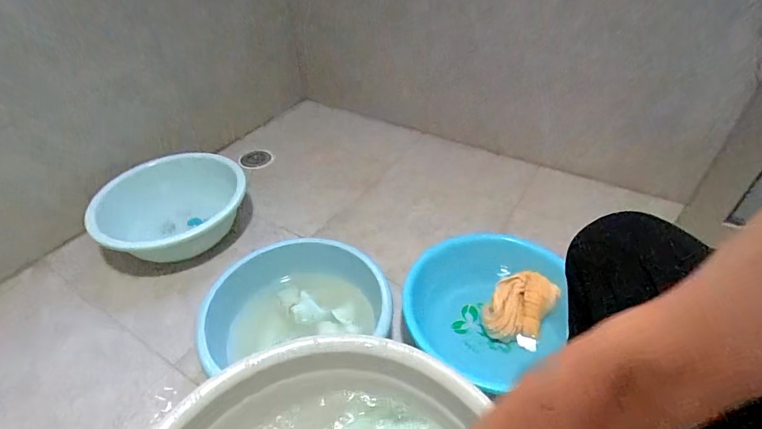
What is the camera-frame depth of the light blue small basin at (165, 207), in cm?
93.8
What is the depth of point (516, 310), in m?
0.743
